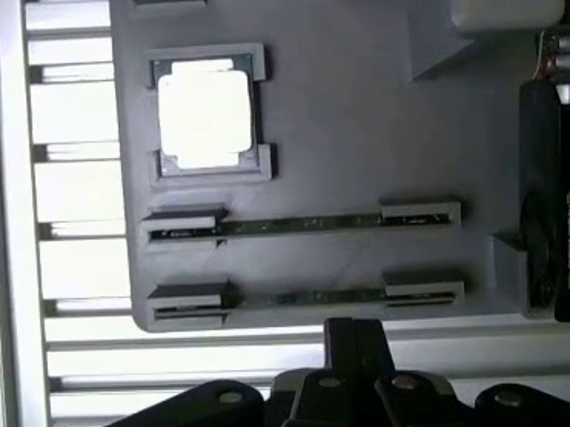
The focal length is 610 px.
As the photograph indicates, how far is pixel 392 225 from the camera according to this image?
27.3 centimetres

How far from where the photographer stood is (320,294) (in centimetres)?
29.7

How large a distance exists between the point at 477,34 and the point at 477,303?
17.0cm

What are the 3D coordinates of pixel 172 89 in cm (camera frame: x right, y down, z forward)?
(-5.2, -5.7, 27.7)

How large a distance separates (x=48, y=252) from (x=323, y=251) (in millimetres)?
140

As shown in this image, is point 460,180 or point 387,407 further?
point 460,180

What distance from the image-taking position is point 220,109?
0.909 feet

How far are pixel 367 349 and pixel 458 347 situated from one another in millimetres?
189

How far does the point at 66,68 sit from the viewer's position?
30.2 centimetres

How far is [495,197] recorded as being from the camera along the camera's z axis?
0.28 metres

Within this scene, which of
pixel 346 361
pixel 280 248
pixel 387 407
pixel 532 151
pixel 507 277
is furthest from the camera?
pixel 280 248

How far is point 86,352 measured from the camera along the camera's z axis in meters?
0.32

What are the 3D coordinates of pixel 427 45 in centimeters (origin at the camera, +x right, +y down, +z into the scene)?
(5.7, -6.7, 23.3)

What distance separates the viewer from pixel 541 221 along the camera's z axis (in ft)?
0.77

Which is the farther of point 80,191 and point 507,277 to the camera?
point 80,191

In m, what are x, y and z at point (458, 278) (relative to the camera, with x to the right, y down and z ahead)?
(0.083, 0.031, 0.290)

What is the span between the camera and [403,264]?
11.52 inches

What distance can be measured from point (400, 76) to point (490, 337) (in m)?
0.14

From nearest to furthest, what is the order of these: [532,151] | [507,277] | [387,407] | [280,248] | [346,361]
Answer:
[387,407] → [346,361] → [532,151] → [507,277] → [280,248]

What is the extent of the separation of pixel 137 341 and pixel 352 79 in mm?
171

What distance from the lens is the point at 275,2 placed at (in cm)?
28.2

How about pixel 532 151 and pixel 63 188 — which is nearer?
pixel 532 151

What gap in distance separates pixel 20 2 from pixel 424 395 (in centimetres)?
28.2
